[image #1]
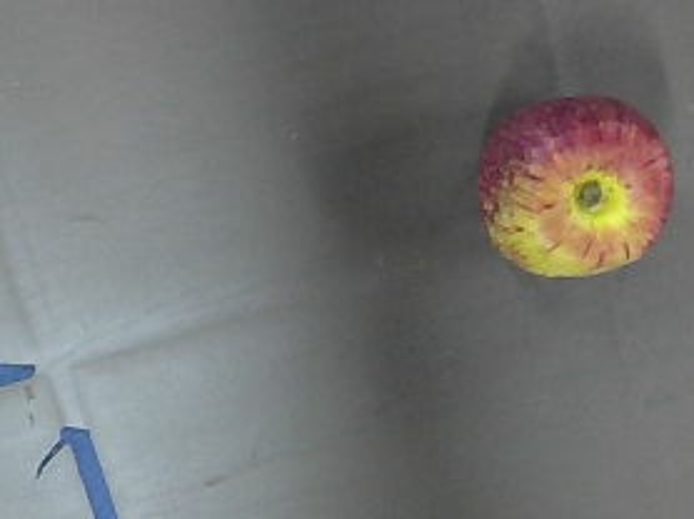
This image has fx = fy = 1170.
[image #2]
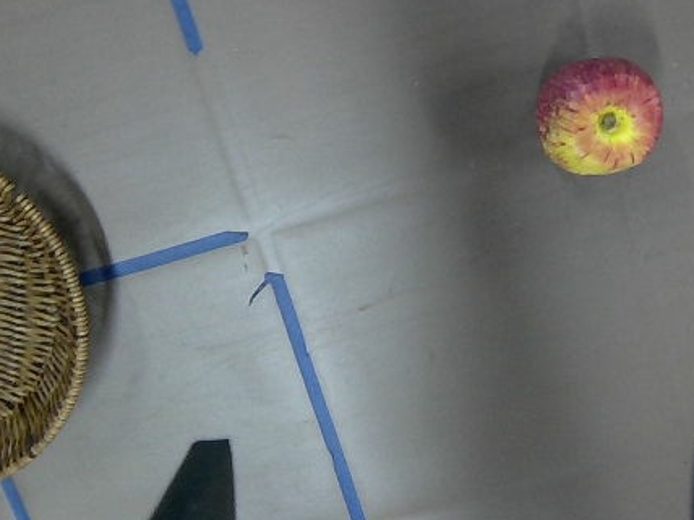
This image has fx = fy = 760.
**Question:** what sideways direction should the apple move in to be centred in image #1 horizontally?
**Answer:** left

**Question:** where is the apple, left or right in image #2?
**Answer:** right

